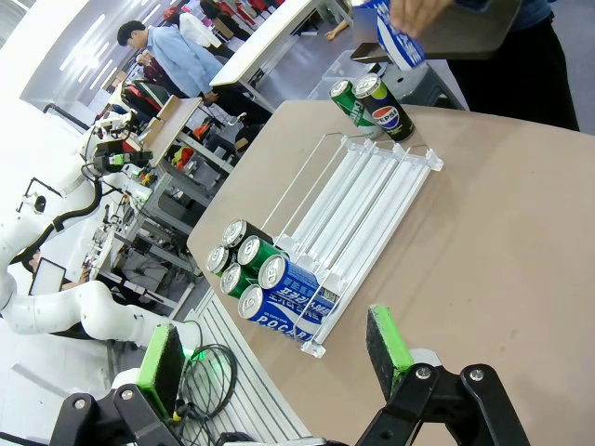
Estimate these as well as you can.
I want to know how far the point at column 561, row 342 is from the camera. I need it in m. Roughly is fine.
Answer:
Roughly 0.3 metres.
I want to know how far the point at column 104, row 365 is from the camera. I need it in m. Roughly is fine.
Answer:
Roughly 2.9 metres.
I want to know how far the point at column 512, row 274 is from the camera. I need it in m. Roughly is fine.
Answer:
Roughly 0.4 metres.
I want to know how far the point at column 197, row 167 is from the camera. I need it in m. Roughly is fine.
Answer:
Roughly 4.1 metres.
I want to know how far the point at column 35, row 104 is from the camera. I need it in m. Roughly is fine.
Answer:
Roughly 3.4 metres.
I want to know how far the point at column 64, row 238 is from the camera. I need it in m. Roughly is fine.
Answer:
Roughly 2.3 metres.
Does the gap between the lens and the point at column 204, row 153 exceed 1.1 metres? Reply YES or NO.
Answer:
YES.
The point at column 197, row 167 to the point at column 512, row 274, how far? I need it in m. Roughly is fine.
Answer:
Estimated: 4.2 metres.
